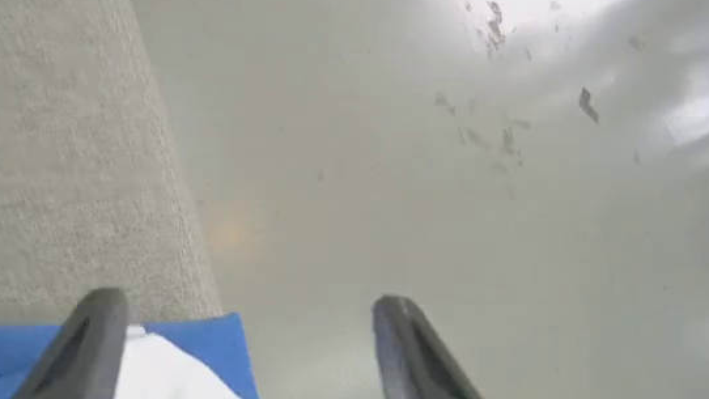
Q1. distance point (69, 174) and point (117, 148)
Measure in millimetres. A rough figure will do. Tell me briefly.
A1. Looks like 24 mm.

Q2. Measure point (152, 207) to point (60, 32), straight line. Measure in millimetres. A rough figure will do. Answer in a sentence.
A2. The distance is about 67 mm.

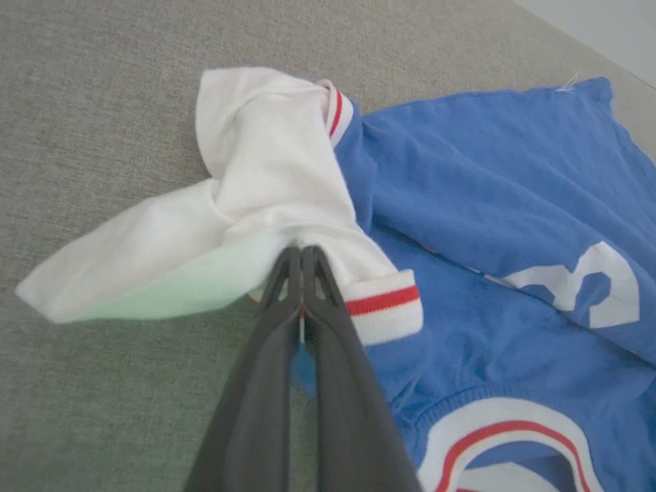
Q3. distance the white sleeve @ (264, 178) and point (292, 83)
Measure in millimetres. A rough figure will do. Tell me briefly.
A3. Looks like 51 mm.

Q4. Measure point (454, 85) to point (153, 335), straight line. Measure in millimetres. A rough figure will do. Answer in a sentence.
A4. The distance is about 231 mm.

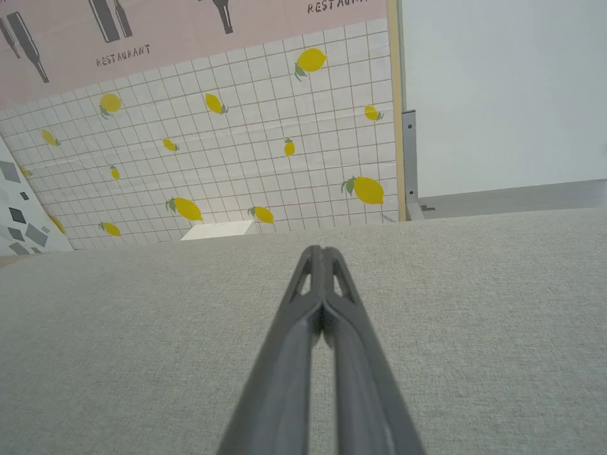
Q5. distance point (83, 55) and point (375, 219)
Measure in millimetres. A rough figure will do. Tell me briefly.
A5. Looks like 942 mm.

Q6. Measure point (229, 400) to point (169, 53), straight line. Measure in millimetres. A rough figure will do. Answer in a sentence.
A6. The distance is about 876 mm.

